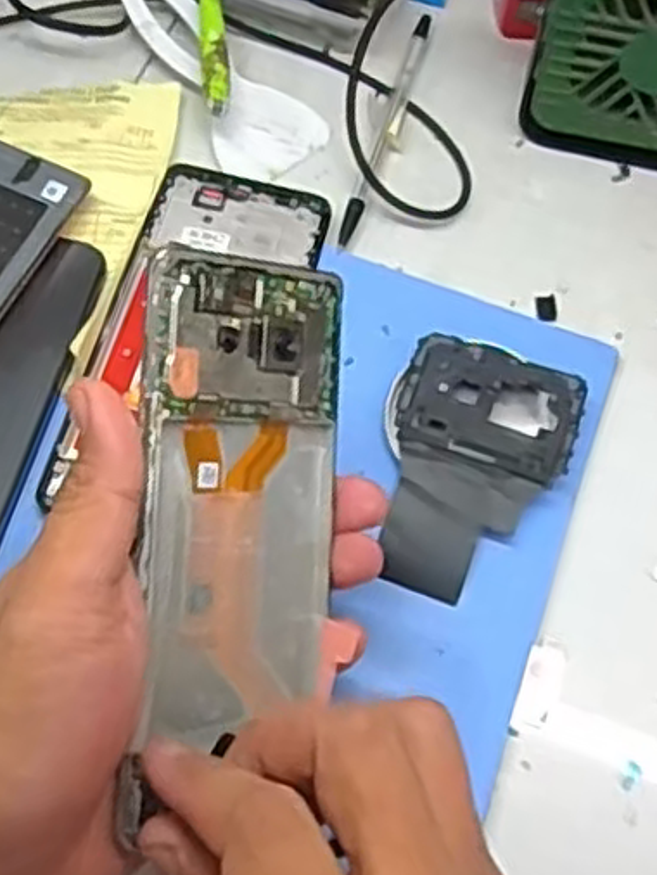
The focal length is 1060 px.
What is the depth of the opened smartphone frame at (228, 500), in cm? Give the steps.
Opposite edges: (228, 254), (213, 754)
Physical span across the line of sight ≈ 14.8 cm
Apparent span = √((228 - 213)² + (754 - 254)²) = 500 px
Distance = focal length × physical span / apparent span = 1060 × 14.8 / 500 = 31.4 cm
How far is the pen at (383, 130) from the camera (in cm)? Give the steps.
Opposite edges: (430, 14), (343, 249)
Physical span across the line of sight ≈ 11.5 cm
Apparent span = √((430 - 343)² + (249 - 14)²) = 251 px
Distance = focal length × physical span / apparent span = 1060 × 11.5 / 251 = 48.6 cm
